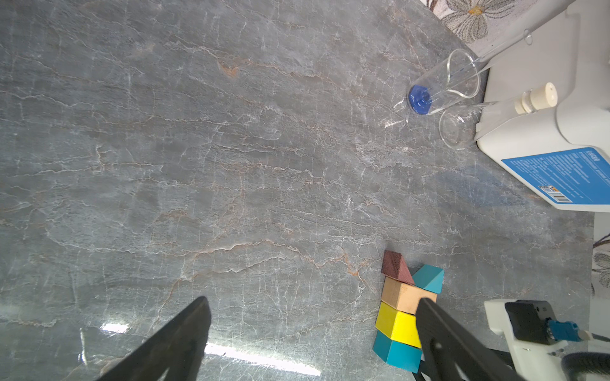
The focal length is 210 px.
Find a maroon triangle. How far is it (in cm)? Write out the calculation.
Pixel: (395, 269)
Edge pixels: (396, 279), (402, 257)
Span in the image = sqrt((402 - 396)**2 + (279 - 257)**2) = 23 px
Actual span ~ 2.5 cm
Distance from the camera = focal length * actual span / span in the image = 210 * 2.5 / 23 = 22.8 cm
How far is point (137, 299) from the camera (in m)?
0.181
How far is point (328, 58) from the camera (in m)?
0.272
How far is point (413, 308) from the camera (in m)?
0.250
